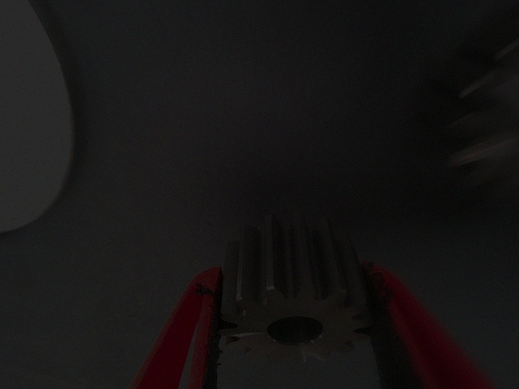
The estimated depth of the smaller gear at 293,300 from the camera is 0.075 m.
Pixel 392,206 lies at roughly 0.123 m from the camera.
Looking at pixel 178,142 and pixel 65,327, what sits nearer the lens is pixel 178,142.
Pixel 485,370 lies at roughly 0.181 m from the camera.
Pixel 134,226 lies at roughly 0.126 m from the camera.
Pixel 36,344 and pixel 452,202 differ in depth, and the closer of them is pixel 452,202.
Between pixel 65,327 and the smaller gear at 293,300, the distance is 0.156 m.
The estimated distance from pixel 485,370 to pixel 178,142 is 0.214 m.
